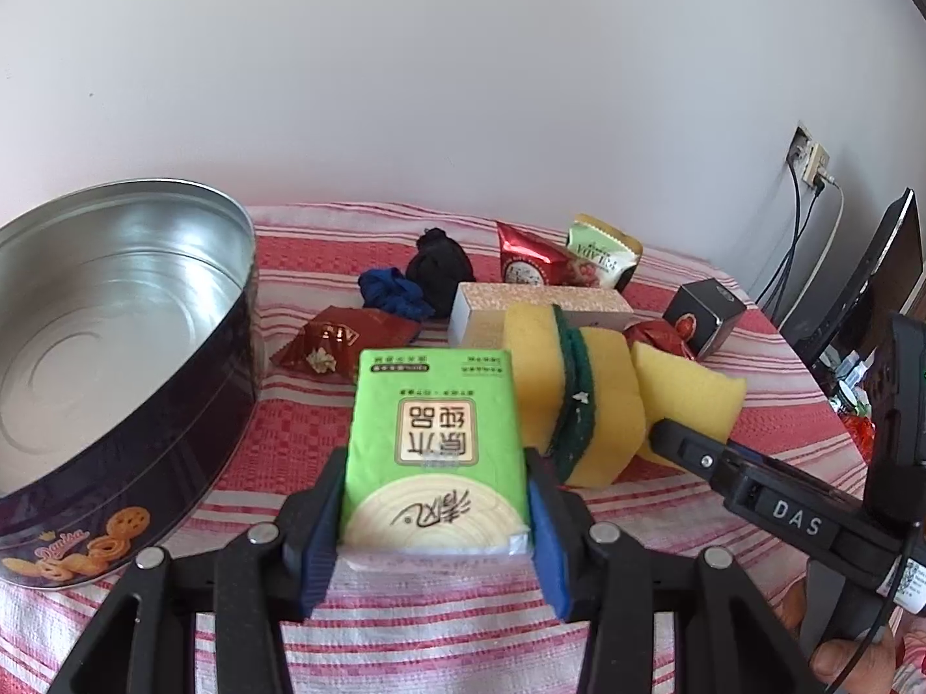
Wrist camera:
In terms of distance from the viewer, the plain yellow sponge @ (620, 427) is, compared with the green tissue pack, farther.
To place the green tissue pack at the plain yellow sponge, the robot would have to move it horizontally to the right in the image.
